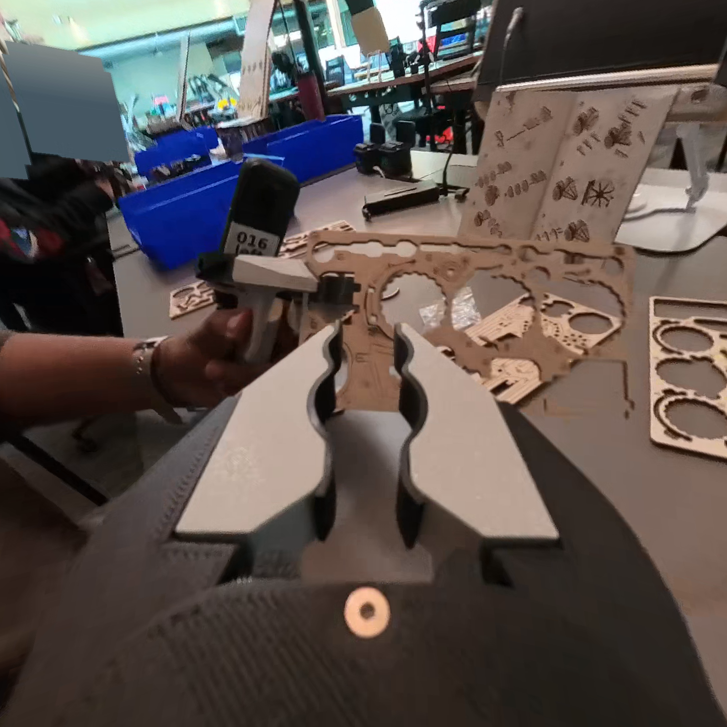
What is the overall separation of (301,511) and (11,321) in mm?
1520

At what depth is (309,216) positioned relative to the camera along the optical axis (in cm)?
72.3

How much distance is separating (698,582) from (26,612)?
371 millimetres

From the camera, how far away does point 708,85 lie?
27.2 cm

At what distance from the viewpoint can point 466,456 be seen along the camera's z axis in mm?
78

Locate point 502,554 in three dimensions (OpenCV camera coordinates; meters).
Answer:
(0.023, 0.032, 0.061)

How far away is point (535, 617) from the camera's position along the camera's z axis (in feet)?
0.163

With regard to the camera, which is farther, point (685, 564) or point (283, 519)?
point (685, 564)

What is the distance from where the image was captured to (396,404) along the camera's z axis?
6.81 inches

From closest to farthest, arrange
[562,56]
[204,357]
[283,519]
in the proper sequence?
[283,519], [204,357], [562,56]

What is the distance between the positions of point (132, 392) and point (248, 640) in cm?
31.8

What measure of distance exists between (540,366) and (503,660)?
15.1 centimetres

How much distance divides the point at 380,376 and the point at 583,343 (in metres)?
0.213

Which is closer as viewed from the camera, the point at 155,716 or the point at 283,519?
the point at 155,716

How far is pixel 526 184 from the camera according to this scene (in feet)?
1.282

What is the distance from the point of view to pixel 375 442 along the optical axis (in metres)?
0.274

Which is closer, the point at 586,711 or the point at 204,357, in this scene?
the point at 586,711

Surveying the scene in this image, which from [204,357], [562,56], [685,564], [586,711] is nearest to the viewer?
[586,711]

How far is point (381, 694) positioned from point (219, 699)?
0.061 feet

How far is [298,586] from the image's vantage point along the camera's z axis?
0.174 feet

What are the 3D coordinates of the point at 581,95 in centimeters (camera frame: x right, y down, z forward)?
(20.7, -25.3, 34.1)

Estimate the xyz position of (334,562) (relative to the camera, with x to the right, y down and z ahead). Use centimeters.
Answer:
(-1.6, 11.6, 21.6)

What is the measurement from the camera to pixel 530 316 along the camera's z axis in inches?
13.37
